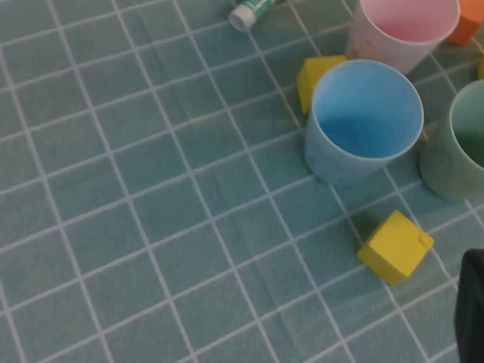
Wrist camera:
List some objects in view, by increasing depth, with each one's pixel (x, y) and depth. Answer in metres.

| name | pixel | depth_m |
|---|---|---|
| yellow cube | [397, 246] | 0.385 |
| blue cup | [365, 115] | 0.424 |
| yellow cube | [313, 69] | 0.428 |

